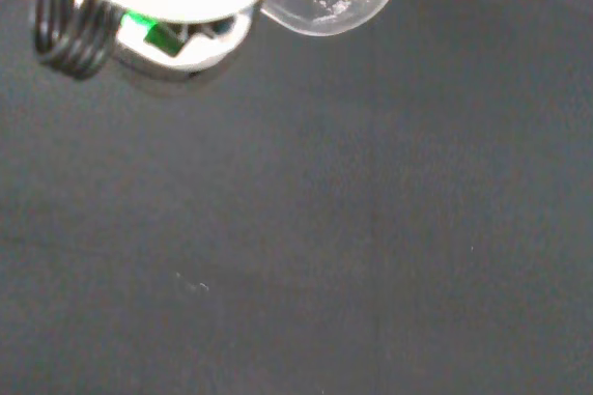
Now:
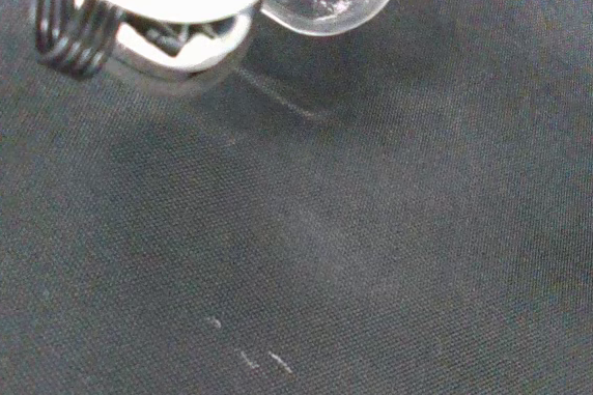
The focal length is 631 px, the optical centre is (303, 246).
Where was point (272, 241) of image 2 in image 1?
[197, 243]
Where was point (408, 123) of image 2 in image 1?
[248, 192]
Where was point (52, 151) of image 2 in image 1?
[105, 217]
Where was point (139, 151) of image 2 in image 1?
[139, 213]
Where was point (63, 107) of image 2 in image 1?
[106, 199]
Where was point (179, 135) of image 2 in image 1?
[154, 205]
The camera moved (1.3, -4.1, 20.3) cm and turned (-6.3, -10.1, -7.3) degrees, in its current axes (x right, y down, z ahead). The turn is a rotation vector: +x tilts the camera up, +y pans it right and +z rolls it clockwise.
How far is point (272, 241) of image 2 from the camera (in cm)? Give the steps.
Same point in image 1: (197, 243)
Lens distortion: small
Without the rotation = (197, 243) rotated by (6.3, 10.1, 7.3) degrees = (314, 167)
Disparity in y = 167 − 241 = -74 px
Pixels from centre = 167 − 246 = -79 px
Depth = (focal length × move down − pixels from centre × move ahead) / disparity = (631 × (-4.1) − (-79) × 20.3) / (-74) = (-2587.1 − (-1603.7)) / (-74) = -983.4 / (-74) = 13.3 cm
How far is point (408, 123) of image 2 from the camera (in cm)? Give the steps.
Same point in image 1: (248, 192)
Lens distortion: small
Without the rotation = (248, 192) rotated by (6.3, 10.1, 7.3) degrees = (371, 122)
Disparity in x = 371 − 408 = -37 px
Pixels from centre = 371 − 303 = 68 px
Depth = (focal length × move right − pixels from centre × move ahead) / disparity = (631 × 1.3 − 68 × 20.3) / (-37) = (820.3 − 1380.4) / (-37) = -560.1 / (-37) = 15.1 cm
